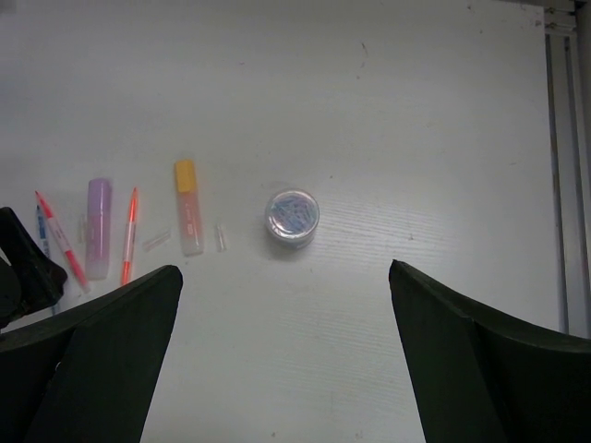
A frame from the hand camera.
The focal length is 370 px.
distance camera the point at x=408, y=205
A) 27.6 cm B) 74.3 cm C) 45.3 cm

C

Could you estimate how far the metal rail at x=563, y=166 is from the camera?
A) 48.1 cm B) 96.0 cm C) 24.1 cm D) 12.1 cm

A

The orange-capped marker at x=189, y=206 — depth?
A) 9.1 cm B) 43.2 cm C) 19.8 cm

B

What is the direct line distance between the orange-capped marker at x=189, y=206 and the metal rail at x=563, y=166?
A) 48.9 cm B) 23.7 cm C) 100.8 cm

A

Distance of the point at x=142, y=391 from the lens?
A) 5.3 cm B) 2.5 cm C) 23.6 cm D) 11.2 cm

D

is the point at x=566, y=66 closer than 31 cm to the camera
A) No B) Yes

A

